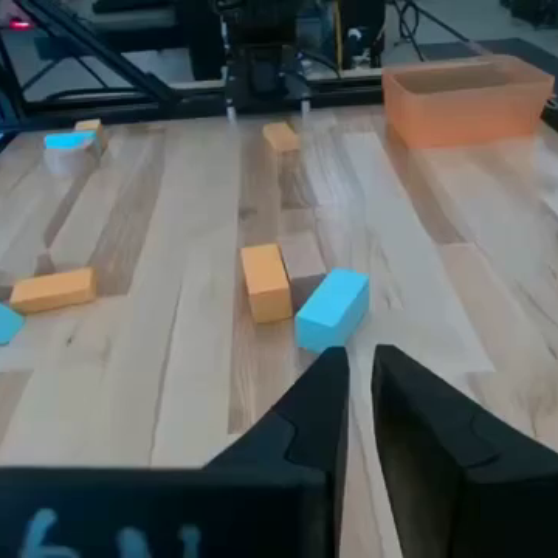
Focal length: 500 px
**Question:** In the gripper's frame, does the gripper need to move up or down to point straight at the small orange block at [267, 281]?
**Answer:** Down.

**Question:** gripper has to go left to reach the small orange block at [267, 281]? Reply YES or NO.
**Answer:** YES

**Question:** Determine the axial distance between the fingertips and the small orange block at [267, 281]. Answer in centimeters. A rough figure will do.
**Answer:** Roughly 25 centimeters.

